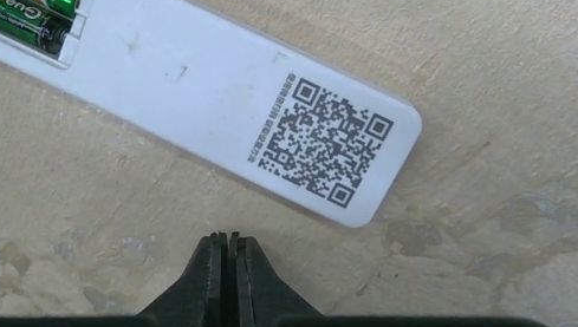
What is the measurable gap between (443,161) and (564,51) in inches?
1.64

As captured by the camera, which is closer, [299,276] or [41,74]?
[41,74]

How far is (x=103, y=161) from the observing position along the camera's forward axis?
15.7 centimetres

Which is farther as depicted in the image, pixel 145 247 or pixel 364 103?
pixel 145 247

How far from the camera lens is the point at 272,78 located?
0.126 m

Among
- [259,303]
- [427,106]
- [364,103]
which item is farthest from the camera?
[427,106]

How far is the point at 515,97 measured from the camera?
145mm

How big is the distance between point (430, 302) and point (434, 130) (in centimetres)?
5.4

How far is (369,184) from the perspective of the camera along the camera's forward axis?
131 millimetres

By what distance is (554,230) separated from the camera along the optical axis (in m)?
0.154

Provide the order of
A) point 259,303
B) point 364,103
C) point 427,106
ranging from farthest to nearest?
point 427,106 > point 364,103 > point 259,303

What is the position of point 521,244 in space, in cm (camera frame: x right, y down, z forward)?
(6.7, 2.3, 15.6)

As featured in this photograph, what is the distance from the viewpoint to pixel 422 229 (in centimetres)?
15.6

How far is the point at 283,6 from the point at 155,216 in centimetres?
7.6

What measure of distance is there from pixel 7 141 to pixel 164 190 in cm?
5.4

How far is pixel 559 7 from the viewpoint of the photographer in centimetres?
13.8

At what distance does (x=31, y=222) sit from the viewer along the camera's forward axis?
16.5 cm

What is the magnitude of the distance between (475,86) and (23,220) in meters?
0.147

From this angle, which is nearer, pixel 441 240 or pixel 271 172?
pixel 271 172

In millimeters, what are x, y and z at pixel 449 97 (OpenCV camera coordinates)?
(44, -18, 146)

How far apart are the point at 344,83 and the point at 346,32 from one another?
0.024m

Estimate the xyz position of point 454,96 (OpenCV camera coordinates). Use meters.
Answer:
(0.045, -0.019, 0.146)

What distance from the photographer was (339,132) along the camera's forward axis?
12.8 cm
